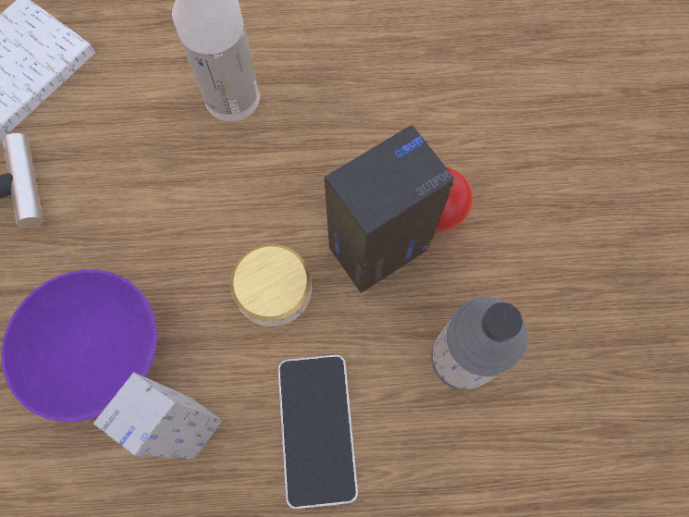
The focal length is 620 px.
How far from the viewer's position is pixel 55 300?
662 millimetres

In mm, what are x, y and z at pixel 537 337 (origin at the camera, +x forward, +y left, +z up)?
(670, -210, -85)

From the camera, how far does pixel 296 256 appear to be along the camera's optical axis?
66.3 cm

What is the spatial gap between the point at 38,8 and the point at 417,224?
57.3cm

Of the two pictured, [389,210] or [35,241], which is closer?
[389,210]

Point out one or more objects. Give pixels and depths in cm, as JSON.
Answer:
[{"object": "hammer", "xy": [17, 182], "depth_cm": 70.1}, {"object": "can", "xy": [271, 285], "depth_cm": 65.3}, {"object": "phone", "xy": [316, 432], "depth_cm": 63.1}, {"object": "bottle", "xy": [479, 343], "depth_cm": 51.6}]

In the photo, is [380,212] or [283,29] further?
[283,29]

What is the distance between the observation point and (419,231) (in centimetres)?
60.8

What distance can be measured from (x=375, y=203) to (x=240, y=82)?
0.268 m

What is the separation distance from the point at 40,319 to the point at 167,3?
43.5cm

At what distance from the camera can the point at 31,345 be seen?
65.1 cm

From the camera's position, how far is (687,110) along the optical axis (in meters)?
0.760

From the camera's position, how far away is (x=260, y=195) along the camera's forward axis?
724 mm

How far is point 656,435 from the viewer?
2.092 ft

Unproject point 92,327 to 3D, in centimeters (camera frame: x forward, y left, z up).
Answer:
(67.1, 27.1, -7.5)

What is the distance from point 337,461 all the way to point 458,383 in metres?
0.145

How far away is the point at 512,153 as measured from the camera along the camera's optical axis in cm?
74.1

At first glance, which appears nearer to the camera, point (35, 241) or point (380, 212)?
point (380, 212)
